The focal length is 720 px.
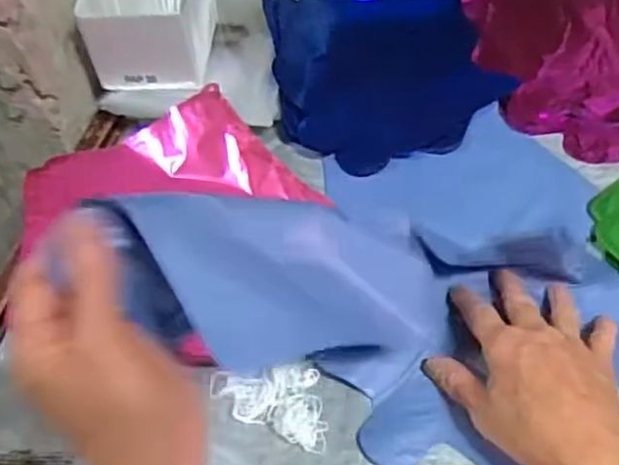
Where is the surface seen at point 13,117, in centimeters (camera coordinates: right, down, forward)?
(-26.2, -10.1, 64.6)

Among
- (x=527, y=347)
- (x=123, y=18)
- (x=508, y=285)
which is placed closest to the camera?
(x=527, y=347)

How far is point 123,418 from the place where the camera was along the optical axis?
32.8 cm

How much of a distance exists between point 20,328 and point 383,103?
1.337 ft

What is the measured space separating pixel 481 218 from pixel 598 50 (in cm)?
23.9

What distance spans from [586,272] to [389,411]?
0.183 m

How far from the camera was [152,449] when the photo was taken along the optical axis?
0.329 m

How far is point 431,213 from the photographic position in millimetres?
593

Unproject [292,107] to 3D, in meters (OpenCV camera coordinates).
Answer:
(-0.014, -0.111, 0.640)

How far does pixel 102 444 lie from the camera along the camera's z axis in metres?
0.324

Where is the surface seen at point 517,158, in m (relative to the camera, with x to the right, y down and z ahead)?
(0.180, -0.064, 0.617)

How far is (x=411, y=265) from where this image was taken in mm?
479

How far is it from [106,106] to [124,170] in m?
0.082

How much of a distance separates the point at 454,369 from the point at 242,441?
14.6 centimetres

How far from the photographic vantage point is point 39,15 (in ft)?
1.944

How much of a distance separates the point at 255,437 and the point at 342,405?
0.199 ft

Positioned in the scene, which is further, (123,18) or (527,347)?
(123,18)

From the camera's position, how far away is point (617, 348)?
0.486 meters

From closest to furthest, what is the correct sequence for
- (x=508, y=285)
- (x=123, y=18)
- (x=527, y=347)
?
1. (x=527, y=347)
2. (x=508, y=285)
3. (x=123, y=18)

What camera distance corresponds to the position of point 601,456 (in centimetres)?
36.4

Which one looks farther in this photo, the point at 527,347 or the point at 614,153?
the point at 614,153

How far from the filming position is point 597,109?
64.3cm

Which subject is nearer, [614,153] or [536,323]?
[536,323]
